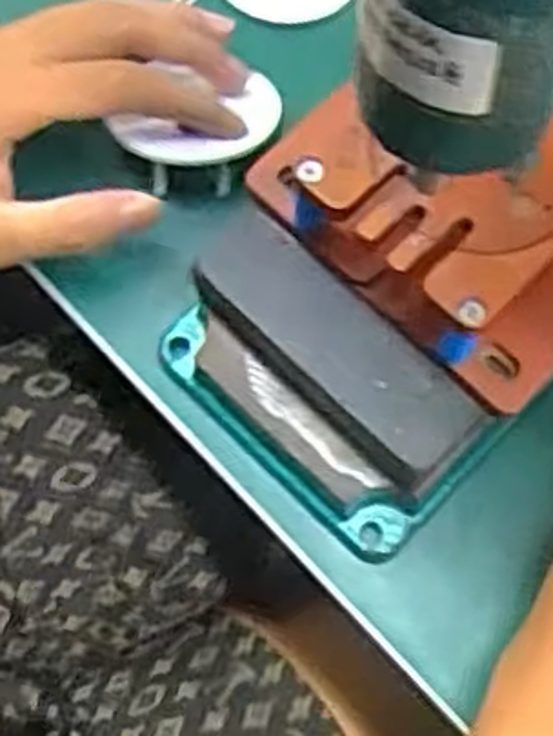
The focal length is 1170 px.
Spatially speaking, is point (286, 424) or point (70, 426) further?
point (70, 426)

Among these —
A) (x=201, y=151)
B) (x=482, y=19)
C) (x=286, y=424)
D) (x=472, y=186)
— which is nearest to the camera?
(x=482, y=19)

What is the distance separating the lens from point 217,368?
393 millimetres

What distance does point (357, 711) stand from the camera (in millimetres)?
583

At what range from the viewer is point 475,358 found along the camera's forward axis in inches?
13.90

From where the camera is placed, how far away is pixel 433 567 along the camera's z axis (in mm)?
401

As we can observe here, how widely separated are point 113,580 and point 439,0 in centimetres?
40.6

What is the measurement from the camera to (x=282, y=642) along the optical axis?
591mm

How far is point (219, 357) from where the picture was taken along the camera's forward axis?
39.4 centimetres

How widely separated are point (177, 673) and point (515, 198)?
334mm

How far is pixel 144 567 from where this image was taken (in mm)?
543

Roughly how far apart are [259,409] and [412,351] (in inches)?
2.33

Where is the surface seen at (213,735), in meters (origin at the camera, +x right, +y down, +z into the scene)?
(-0.029, 0.170, 0.550)

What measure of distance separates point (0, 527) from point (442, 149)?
34.0cm

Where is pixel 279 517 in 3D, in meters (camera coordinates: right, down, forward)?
(0.001, 0.051, 0.405)

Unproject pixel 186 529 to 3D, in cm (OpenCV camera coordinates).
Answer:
(-4.2, 7.6, 55.6)

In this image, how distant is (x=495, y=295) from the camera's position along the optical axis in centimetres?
31.6

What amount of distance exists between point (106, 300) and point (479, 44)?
0.243m

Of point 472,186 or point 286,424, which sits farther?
point 286,424

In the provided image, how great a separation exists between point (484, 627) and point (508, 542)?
31 millimetres

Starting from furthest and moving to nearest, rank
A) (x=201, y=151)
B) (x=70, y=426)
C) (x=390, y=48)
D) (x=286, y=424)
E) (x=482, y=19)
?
1. (x=70, y=426)
2. (x=201, y=151)
3. (x=286, y=424)
4. (x=390, y=48)
5. (x=482, y=19)

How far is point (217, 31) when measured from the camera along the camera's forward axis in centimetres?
43.2

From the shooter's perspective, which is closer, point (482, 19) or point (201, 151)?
point (482, 19)
